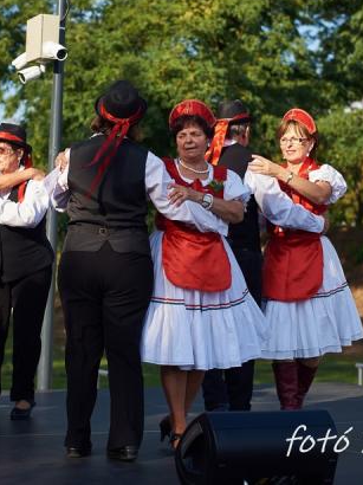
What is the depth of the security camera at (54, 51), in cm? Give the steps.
Edge pixels: (41, 51), (68, 51)
True span ≈ 19.8 cm
Span in the image = 68 − 41 = 27 px
Focal length ≈ 1140 px
Distance = focal length × true span ÷ span in the image = 1140 × 19.8 ÷ 27 = 836.0 cm
